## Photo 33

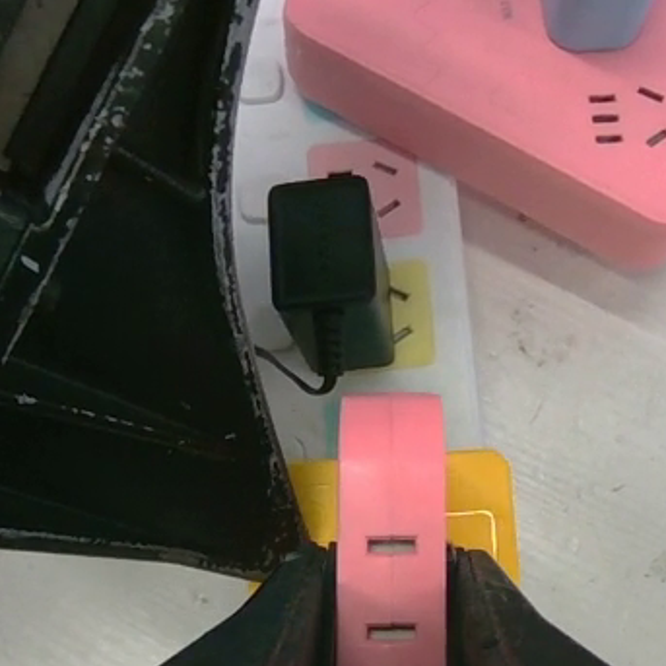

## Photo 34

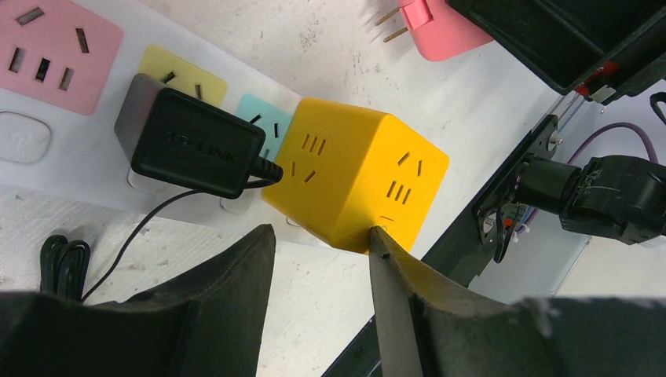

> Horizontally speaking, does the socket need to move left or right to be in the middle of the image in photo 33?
Left.
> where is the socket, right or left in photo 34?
Left.
